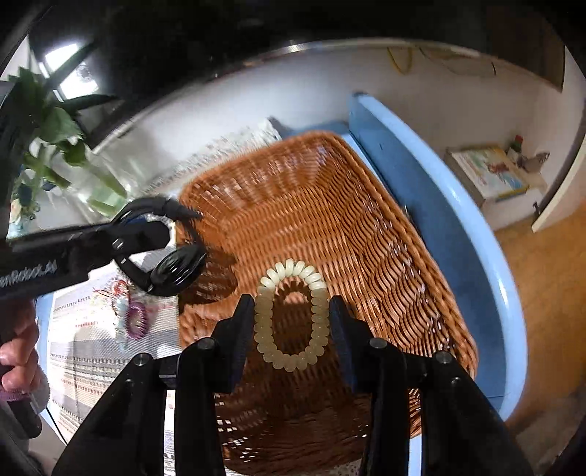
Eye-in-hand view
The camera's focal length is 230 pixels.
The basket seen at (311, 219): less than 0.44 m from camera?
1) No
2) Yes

2

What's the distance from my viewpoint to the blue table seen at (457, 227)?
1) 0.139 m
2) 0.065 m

1

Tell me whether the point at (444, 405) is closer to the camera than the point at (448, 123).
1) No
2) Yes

2

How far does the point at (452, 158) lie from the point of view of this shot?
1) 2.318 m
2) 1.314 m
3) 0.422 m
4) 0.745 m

3

